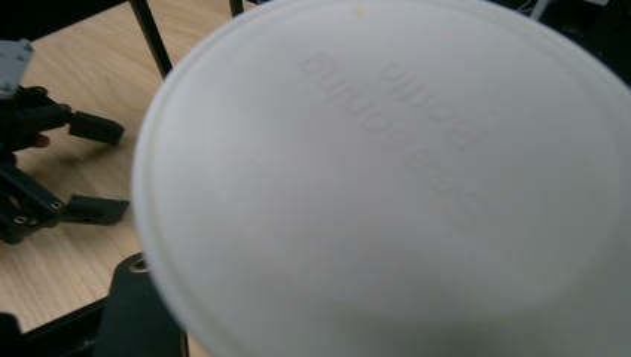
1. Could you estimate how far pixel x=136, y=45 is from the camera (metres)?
0.373
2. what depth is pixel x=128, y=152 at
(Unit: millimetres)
277
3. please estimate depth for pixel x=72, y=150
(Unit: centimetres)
28.0
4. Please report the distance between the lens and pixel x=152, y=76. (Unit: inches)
13.3
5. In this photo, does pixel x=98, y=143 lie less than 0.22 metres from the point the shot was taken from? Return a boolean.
False
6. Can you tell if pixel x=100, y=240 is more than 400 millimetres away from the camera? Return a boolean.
False
